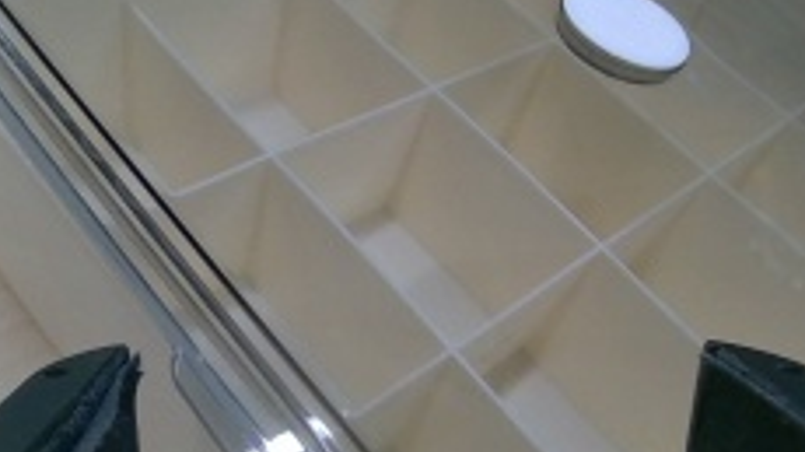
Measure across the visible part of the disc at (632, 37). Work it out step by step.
Physical size ≈ 3.4 cm
Opposite edges: (561, 8), (684, 58)
Apparent size = sqrt((684 - 561)^2 + (58 - 8)^2) = 133 px
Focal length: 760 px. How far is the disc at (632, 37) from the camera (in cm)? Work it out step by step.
Distance = focal length * physical size / apparent size = 760 * 3.4 / 133 = 19.4 cm
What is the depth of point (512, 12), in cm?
24.6
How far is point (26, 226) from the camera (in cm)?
15.7
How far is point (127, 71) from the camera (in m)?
0.206
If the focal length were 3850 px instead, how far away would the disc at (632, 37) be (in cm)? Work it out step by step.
Distance = focal length * physical size / apparent size = 3850 * 3.4 / 133 = 98.4 cm
